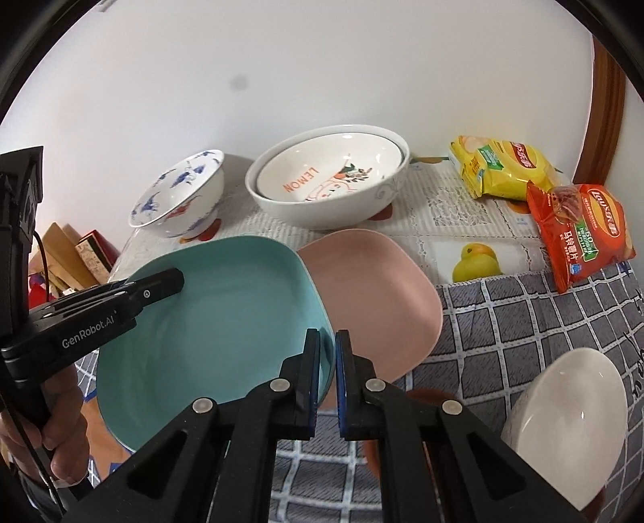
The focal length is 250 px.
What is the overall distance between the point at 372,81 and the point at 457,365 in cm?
36.3

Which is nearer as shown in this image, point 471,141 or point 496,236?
point 496,236

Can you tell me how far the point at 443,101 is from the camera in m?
0.275

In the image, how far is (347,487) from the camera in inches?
4.98

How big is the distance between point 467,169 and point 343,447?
0.335 m

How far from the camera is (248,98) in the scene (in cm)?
29.6

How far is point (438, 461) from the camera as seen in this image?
51 millimetres

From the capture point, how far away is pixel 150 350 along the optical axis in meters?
0.141

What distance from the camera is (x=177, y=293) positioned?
16.3cm

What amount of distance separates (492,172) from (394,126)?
0.554 ft

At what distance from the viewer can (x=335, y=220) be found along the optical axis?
24.0cm

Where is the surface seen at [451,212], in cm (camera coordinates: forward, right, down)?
(26.5, 14.8, -7.4)

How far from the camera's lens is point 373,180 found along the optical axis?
30.3 cm

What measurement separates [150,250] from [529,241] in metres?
0.565

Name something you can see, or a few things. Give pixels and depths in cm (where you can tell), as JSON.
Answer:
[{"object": "larger white bowl", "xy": [315, 213], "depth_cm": 22.8}, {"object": "orange-brown dish", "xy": [413, 398]}, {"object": "grey checked cloth", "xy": [503, 318], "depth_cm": 17.5}, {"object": "pink plate", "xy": [378, 294], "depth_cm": 20.9}, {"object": "blue-and-white crane bowl", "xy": [181, 192], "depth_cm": 37.8}, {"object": "teal square plate", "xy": [226, 318], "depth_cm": 15.6}]

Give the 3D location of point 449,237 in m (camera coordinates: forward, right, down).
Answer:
(0.238, 0.129, -0.038)

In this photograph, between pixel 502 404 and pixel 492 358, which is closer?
pixel 502 404
